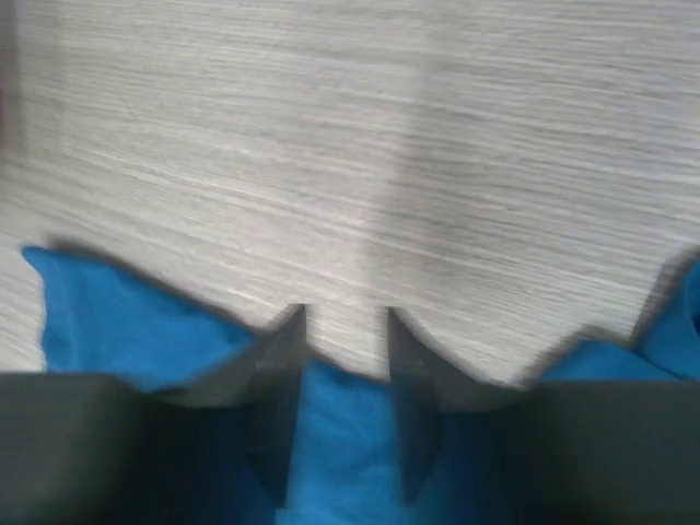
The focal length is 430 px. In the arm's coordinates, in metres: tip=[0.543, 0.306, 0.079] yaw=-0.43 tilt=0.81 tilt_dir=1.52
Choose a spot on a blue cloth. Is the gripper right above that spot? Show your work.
Blue cloth: pixel (111, 323)
Going straight down, the gripper lands at: (387, 287)
Gap right in the picture: about -0.179 m
Gap up in the picture: about -0.037 m
Picture right, in the arm's axes = (cos(yaw), sin(yaw)) = (cos(-0.43), sin(-0.43)) = (0.909, -0.417)
Picture up, in the arm's axes = (-sin(yaw), cos(yaw)) = (0.417, 0.909)
Move = gap right * picture right + gap up * picture up = -0.179 * (0.909, -0.417) + (-0.037) * (0.417, 0.909) = (-0.178, 0.041) m
New position = tip + move = (0.543, 0.306) + (-0.178, 0.041) = (0.365, 0.347) m
Distance to move = sqrt((-0.178)^2 + 0.041^2) = 0.183 m
Lined up (within 0.02 m)? 0.183 >= 0.02, so no
